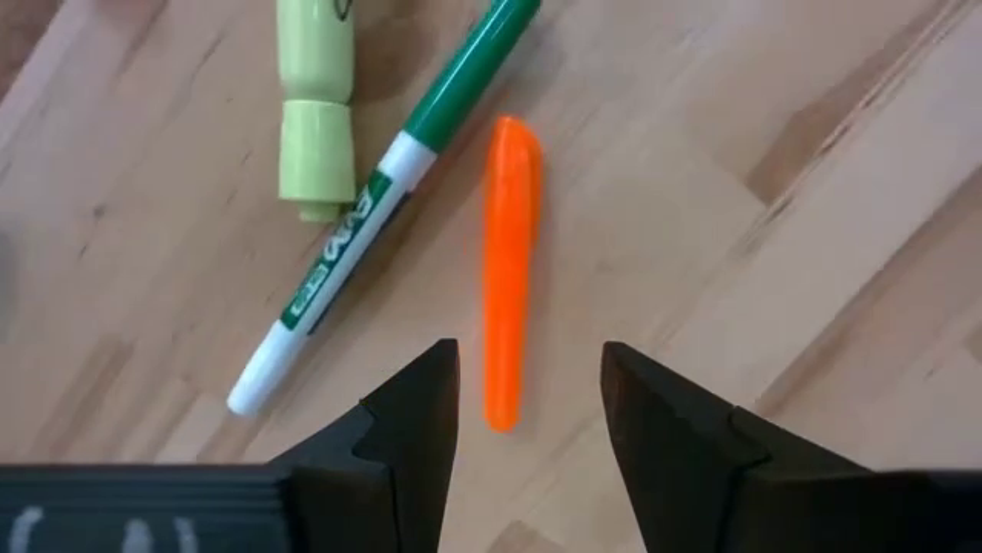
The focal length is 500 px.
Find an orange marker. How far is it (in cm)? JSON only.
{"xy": [513, 269], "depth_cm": 13.7}
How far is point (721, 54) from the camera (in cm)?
13.5
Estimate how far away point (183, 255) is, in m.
0.133
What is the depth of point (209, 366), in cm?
14.2
